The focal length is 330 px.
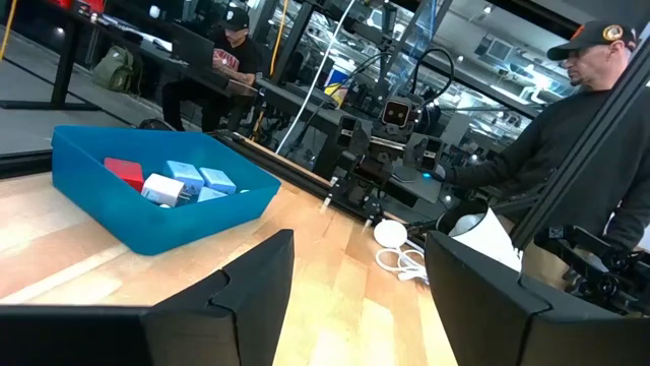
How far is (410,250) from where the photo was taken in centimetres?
68.9

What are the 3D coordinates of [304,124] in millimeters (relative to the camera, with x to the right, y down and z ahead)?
(-86, -224, 1192)

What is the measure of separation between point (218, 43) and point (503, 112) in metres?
2.97

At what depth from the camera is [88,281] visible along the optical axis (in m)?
0.29

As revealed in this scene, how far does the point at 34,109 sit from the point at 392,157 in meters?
2.97

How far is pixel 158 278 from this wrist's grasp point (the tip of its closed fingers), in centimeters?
29.4

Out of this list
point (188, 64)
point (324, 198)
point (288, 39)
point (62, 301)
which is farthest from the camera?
point (188, 64)

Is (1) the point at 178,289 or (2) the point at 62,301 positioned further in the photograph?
(1) the point at 178,289

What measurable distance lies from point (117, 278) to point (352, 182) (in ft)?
1.79

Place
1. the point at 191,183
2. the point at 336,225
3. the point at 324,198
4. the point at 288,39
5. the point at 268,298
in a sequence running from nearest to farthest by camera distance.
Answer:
the point at 268,298 < the point at 191,183 < the point at 336,225 < the point at 324,198 < the point at 288,39

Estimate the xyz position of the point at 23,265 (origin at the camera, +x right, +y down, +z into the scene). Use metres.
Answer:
(-0.257, 0.067, 0.274)

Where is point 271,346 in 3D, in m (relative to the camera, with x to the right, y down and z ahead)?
(-0.014, 0.040, 0.082)

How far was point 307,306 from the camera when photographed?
39.9 cm

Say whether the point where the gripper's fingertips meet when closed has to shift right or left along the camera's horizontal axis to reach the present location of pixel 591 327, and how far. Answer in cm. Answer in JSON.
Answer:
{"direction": "right", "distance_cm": 2.7}

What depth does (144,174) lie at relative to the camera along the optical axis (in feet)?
1.62

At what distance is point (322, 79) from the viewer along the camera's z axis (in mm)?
1557

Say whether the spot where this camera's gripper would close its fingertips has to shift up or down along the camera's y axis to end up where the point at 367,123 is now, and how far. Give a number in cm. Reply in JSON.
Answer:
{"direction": "up", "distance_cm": 13.5}

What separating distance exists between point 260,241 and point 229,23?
2778 mm

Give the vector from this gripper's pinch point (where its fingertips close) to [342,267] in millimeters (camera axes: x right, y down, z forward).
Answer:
(14, 111, 417)

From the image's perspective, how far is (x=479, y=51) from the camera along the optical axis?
3.65 meters

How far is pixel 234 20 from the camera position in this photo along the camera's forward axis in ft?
9.02

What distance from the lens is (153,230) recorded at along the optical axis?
33.5 cm

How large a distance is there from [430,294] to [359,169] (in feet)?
1.02

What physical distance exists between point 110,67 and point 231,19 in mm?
1618

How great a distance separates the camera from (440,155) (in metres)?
0.58

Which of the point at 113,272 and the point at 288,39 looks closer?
the point at 113,272

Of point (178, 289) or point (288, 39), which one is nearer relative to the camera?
point (178, 289)
